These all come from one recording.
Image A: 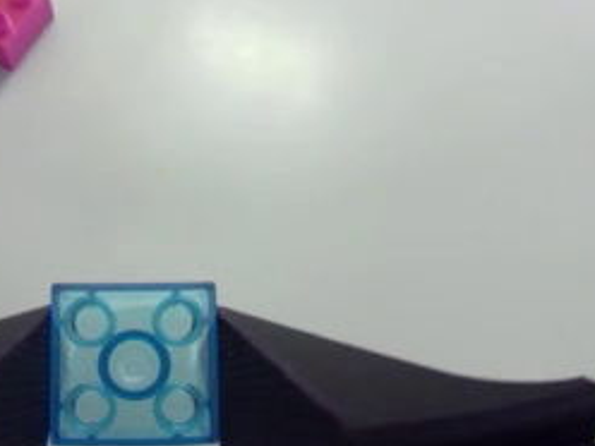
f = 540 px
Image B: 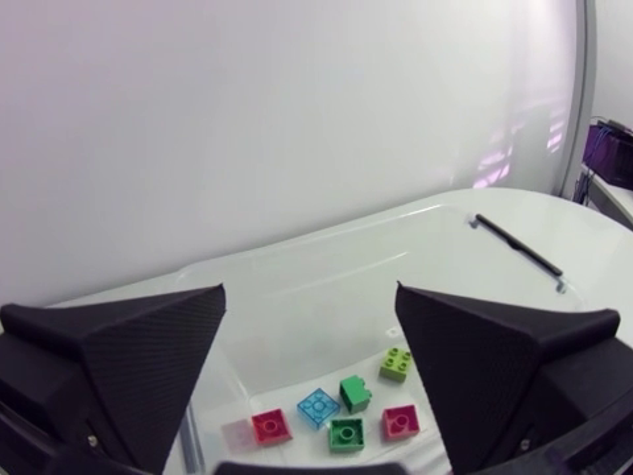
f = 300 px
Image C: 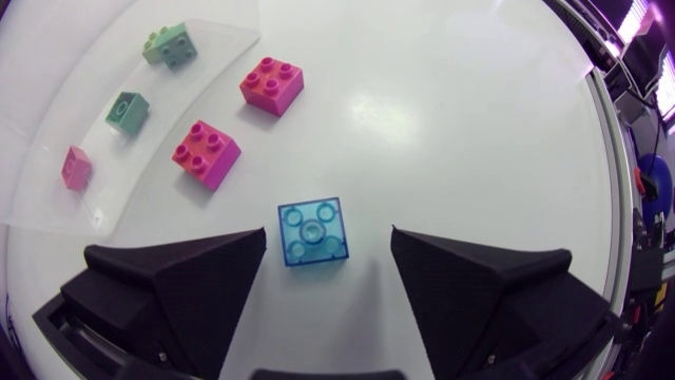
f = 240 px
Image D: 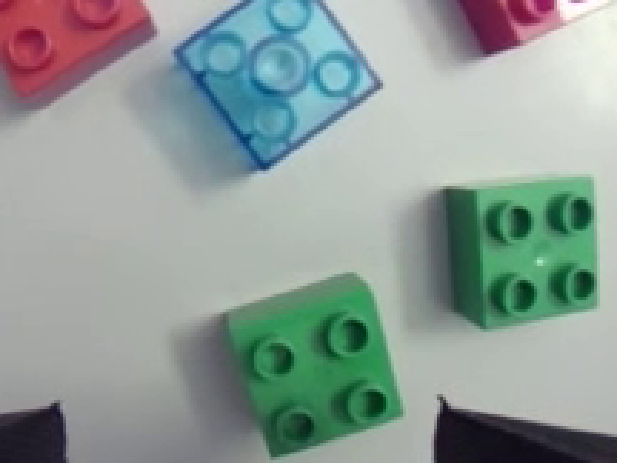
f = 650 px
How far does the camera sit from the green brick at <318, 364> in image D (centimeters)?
About 13.7 cm from the camera.
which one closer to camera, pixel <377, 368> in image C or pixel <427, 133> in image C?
The nearer one is pixel <377, 368> in image C.
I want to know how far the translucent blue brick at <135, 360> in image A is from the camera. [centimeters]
Somewhere near 9.2 cm.
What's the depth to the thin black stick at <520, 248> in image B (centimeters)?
Looks like 21.5 cm.
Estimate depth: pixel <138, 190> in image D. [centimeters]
14.5 cm, roughly.
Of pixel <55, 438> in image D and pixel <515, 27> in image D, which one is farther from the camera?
Pixel <515, 27> in image D is further.
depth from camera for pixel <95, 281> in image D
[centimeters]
Roughly 14.6 cm from the viewpoint.
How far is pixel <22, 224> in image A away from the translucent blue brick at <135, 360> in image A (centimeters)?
Around 10.7 cm.
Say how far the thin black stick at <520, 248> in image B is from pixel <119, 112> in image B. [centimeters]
My estimate is 50.2 cm.
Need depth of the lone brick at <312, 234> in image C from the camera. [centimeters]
I'd say 11.4 cm.
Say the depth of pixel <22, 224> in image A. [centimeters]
Looks like 17.2 cm.
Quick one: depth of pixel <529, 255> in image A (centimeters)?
22.5 cm or so.
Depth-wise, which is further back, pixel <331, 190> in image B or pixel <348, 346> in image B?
Pixel <331, 190> in image B lies farther out.
